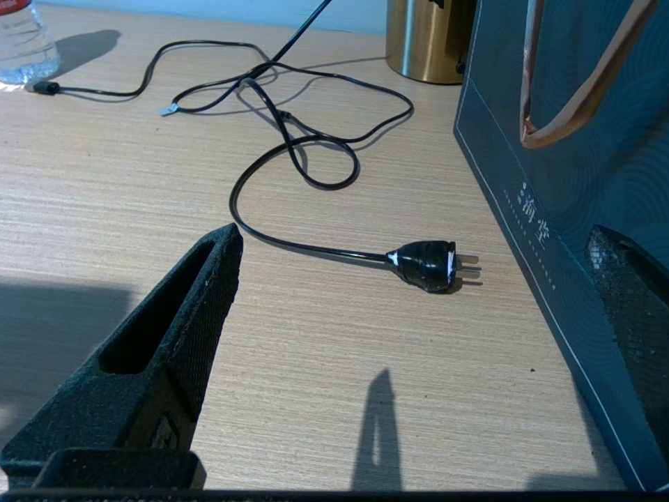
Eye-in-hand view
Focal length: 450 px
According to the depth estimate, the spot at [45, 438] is 6.7 centimetres from the camera.
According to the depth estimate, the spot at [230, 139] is 41.7 centimetres from the camera.
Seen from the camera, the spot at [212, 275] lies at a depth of 10.1 centimetres.
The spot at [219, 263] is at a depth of 10.4 centimetres.
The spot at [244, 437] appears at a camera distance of 22.9 centimetres.
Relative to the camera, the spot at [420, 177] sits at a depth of 37.8 centimetres.
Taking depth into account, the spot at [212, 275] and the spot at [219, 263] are 0.4 centimetres apart.
